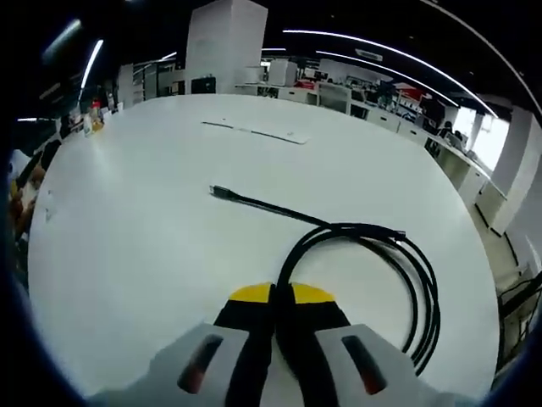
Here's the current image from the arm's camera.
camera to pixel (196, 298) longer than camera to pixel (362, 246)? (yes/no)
no
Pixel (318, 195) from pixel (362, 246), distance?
approx. 8.6 centimetres
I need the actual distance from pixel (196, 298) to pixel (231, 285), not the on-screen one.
approx. 3.0 centimetres
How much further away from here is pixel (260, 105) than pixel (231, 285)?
approx. 55.1 centimetres
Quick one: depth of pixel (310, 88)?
approx. 258.1 centimetres
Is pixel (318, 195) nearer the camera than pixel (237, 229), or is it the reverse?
pixel (237, 229)
